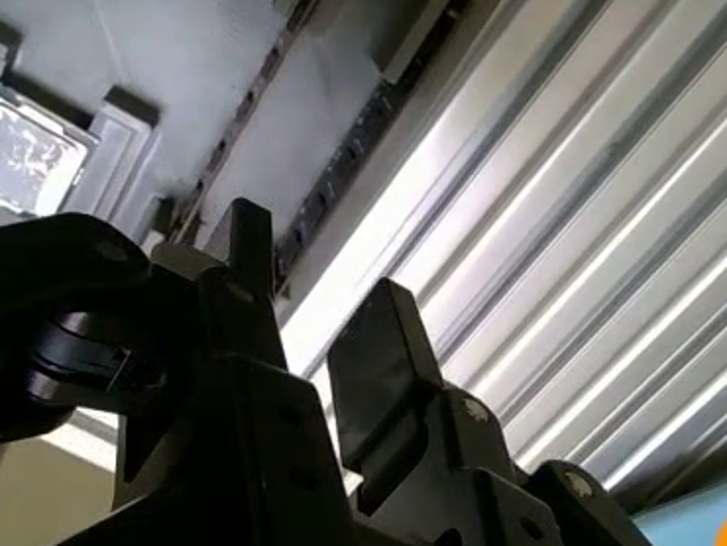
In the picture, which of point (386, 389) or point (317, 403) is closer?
point (317, 403)

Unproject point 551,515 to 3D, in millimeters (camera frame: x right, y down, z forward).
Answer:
(23, 30, 98)

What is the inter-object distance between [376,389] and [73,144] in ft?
0.481

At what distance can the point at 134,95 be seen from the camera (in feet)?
0.782

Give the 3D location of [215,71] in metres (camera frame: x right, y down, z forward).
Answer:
(-0.046, -0.062, 0.238)

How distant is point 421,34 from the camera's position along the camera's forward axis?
0.713ft

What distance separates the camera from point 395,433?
4.87 inches

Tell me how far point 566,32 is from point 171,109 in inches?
4.90

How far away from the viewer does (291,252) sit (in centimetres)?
26.7

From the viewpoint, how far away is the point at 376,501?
120mm

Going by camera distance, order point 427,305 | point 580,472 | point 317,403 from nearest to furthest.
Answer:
point 317,403, point 580,472, point 427,305

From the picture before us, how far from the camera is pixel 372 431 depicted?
0.130 meters

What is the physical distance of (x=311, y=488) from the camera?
0.256ft

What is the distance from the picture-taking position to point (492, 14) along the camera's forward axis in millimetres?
242

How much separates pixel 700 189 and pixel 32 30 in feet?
0.734

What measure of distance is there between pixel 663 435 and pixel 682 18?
164 millimetres

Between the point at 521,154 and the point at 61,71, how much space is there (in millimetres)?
150

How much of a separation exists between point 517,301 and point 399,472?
0.182 m

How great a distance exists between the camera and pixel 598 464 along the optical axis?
0.331 m

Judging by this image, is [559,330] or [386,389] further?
[559,330]

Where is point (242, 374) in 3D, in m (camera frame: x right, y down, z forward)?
(-0.014, 0.012, 0.090)

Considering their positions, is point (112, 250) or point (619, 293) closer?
point (112, 250)

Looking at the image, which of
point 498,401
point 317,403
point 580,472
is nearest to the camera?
point 317,403
